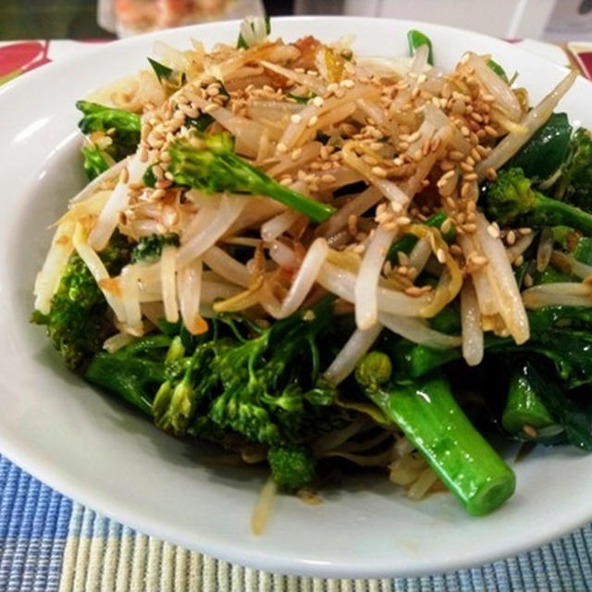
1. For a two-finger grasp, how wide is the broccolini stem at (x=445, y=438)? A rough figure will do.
16 millimeters
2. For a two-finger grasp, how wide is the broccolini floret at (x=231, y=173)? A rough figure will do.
15 millimeters
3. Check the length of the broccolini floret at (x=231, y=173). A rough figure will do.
52 millimeters
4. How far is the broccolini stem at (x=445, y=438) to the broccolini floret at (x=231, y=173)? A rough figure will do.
100 millimeters
